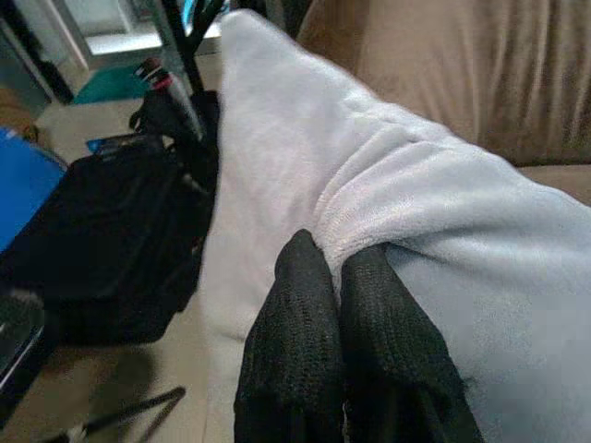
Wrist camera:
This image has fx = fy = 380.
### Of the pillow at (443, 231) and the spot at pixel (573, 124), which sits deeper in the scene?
the spot at pixel (573, 124)

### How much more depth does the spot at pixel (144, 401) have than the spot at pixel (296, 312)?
~72 cm

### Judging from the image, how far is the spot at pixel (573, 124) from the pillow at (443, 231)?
~61 cm

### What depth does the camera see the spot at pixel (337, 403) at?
~6 cm

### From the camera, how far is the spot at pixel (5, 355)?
~46 cm

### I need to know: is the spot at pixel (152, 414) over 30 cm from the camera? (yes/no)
yes

